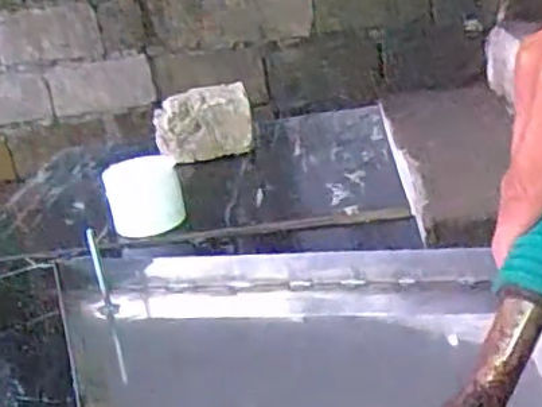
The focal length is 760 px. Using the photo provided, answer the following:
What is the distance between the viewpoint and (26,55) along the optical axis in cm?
269.4

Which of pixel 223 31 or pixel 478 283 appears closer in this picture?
pixel 478 283

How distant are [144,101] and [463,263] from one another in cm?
239.0

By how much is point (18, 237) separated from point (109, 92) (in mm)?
2142

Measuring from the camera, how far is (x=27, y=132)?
2.812 metres

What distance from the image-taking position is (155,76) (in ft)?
9.156

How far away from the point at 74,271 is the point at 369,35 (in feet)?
7.912

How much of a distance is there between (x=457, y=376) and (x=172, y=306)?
0.218 meters

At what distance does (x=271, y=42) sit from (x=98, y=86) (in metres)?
0.647

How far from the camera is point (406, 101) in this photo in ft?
8.689

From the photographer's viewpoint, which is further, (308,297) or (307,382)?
(308,297)

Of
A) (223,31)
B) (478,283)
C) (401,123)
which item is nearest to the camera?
(478,283)

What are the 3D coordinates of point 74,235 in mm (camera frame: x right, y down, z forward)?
(-181, 29, 700)

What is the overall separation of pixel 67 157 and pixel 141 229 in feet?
0.841

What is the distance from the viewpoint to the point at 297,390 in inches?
18.01

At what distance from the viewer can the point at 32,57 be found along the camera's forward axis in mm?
2705

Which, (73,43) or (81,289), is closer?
(81,289)

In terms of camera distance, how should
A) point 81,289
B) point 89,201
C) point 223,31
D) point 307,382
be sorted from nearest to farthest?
point 307,382, point 81,289, point 89,201, point 223,31

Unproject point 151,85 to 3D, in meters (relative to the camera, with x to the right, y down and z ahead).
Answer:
(-0.439, -0.431, 2.786)

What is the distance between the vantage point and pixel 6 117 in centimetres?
280.0

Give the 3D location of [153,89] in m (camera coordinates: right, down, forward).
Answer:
(-0.430, -0.418, 2.792)

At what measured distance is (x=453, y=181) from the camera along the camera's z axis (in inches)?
80.53

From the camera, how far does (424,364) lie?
47.7 centimetres
